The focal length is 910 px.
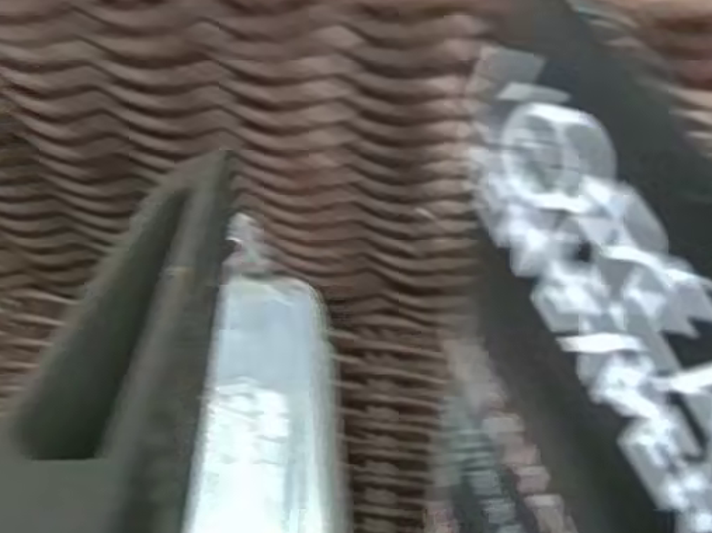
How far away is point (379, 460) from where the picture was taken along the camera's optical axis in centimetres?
19.6

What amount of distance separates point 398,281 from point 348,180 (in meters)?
0.036

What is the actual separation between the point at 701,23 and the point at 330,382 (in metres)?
0.101

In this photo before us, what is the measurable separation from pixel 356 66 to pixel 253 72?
0.66 inches

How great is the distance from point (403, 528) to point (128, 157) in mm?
93

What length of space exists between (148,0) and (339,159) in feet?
0.147

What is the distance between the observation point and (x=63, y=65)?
15.0 centimetres

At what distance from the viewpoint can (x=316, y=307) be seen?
191 millimetres

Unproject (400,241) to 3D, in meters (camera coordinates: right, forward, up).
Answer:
(0.009, 0.186, 0.005)

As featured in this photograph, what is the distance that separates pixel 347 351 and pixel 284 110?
0.069 m

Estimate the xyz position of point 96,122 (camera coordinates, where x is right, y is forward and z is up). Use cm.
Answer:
(-4.6, 16.2, 2.6)

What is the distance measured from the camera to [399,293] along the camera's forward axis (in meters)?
0.201

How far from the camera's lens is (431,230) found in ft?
0.596

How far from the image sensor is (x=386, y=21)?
13.4 centimetres

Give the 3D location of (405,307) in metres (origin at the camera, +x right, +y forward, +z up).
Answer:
(0.011, 0.204, -0.009)

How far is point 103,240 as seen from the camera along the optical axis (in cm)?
19.4

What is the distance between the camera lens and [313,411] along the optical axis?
0.598ft

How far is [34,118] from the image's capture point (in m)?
0.163
